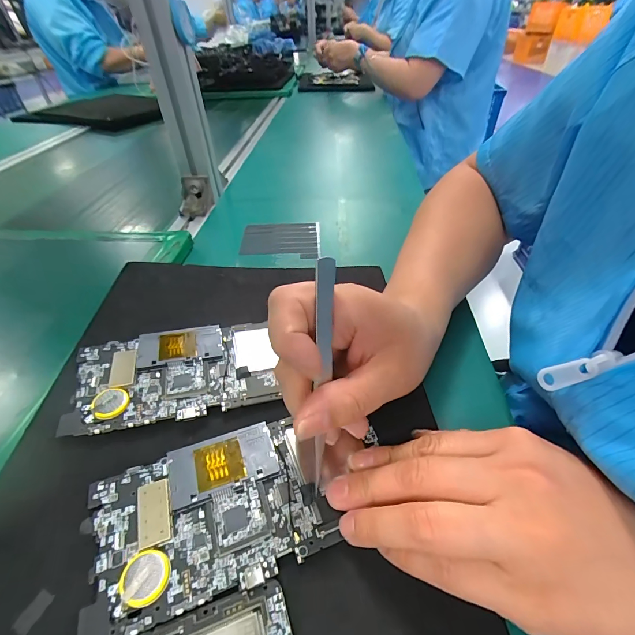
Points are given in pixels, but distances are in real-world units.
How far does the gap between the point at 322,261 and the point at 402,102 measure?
3.622 ft

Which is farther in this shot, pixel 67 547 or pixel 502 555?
pixel 67 547

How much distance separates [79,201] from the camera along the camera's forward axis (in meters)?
0.88

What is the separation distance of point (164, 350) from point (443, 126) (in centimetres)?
104.4

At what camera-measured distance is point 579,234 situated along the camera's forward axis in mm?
223

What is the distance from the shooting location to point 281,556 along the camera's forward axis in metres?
0.16

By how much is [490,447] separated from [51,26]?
1898mm

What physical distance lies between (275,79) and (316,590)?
49.46 inches

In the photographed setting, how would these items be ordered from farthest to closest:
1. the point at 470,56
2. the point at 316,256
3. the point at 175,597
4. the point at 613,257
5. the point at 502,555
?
the point at 470,56
the point at 316,256
the point at 613,257
the point at 175,597
the point at 502,555

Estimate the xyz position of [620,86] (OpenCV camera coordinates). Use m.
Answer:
(0.172, -0.131, 0.192)

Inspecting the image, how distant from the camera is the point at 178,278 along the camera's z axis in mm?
312

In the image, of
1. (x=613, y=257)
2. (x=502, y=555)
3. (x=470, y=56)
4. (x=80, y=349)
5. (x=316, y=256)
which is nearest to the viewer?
(x=502, y=555)

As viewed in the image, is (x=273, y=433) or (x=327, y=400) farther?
(x=273, y=433)

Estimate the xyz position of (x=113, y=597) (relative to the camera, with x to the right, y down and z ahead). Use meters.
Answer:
(-0.089, 0.122, 0.147)

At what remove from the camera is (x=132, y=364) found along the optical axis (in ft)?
0.76

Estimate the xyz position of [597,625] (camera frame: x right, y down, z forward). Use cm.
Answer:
(9.9, 10.9, 12.0)

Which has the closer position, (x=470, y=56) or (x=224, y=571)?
(x=224, y=571)

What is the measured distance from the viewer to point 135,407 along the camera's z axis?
212 millimetres

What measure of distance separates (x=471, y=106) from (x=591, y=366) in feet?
3.51

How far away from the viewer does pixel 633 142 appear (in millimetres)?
191

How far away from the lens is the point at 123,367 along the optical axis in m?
0.23

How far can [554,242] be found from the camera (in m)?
0.24

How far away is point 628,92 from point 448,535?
24.9cm
